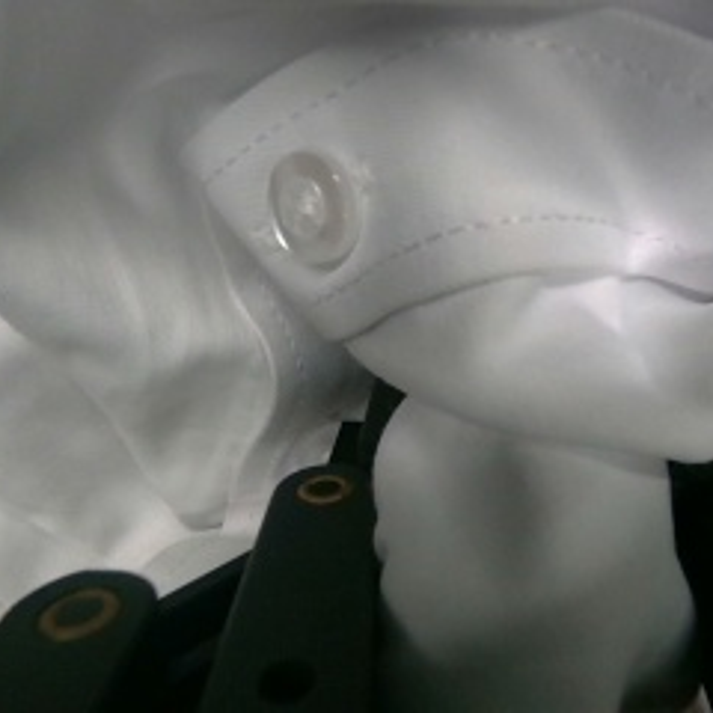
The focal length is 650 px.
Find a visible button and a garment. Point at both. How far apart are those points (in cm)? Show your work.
Visible button: at (310, 191), depth: about 7.2 cm
Garment: at (565, 212), depth: about 7.1 cm
Gap across the image: about 2.8 cm
Depth gap = 7.2 - 7.1 = 0.1 cm
Total distance = sqrt(gap across the image^2 + depth gap^2) = sqrt(2.8^2 + 0.1^2) = 2.8 cm
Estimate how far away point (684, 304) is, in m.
0.076
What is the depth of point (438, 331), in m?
0.070
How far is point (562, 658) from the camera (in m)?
0.061
